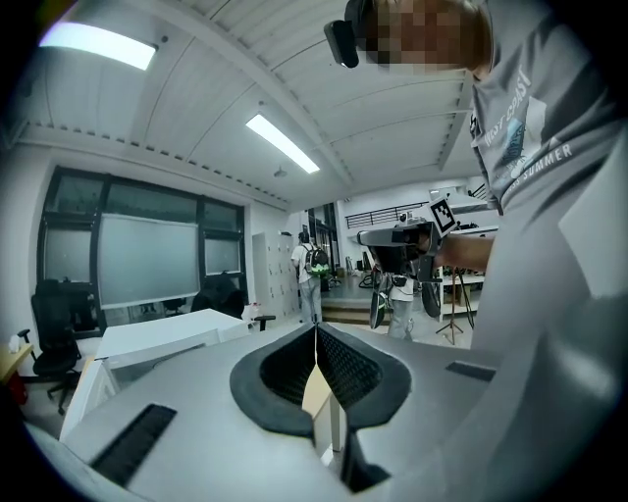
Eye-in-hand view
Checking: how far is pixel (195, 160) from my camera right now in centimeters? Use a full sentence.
From the viewpoint of this photo, pixel (195, 160) is 159 cm away.
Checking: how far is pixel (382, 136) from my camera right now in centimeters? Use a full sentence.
From the viewpoint of this photo, pixel (382, 136) is 178 cm away.
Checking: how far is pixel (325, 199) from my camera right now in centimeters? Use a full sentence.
From the viewpoint of this photo, pixel (325, 199) is 312 cm away.
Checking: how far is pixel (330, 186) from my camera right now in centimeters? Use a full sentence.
From the viewpoint of this photo, pixel (330, 186) is 303 cm away.
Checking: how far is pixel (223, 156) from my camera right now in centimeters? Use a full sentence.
From the viewpoint of this photo, pixel (223, 156) is 170 cm away.
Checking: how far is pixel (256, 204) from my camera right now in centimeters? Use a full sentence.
From the viewpoint of this photo, pixel (256, 204) is 281 cm away.
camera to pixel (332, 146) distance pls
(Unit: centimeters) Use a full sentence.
The range from the camera to pixel (332, 146) is 198 cm.
